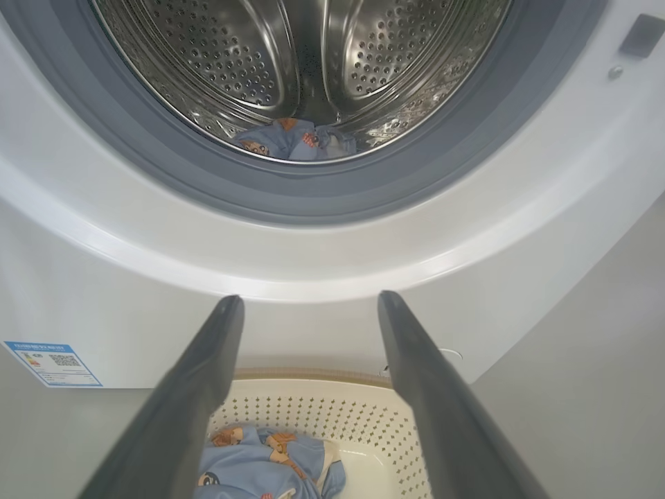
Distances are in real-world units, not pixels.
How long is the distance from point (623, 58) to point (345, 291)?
261 mm

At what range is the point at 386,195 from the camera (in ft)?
0.867

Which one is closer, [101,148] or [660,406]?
[101,148]

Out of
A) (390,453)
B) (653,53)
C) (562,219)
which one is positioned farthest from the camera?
(390,453)

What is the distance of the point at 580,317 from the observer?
0.641m

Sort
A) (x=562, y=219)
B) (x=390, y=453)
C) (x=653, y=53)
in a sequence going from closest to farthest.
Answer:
(x=653, y=53) < (x=562, y=219) < (x=390, y=453)

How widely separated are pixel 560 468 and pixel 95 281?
1.940ft

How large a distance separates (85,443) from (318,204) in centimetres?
41.9

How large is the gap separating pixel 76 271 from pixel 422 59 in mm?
497

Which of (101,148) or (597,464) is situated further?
(597,464)

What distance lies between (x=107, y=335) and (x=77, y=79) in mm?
271

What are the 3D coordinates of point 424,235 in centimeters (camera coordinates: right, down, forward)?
(8.1, -1.2, 29.9)

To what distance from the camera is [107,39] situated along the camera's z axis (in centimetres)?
22.0

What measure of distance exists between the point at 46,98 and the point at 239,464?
1.155 feet

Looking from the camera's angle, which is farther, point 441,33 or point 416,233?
point 441,33

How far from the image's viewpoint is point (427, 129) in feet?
0.894

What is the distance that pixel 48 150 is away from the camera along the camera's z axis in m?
0.207

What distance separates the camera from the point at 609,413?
19.99 inches

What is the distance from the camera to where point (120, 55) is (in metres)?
0.231

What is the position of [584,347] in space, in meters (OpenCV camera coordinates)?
(0.438, 0.170, 0.591)

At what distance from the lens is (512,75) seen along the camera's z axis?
209mm

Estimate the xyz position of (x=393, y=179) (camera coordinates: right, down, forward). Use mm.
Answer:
(47, -54, 260)

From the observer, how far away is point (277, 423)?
1.342 feet
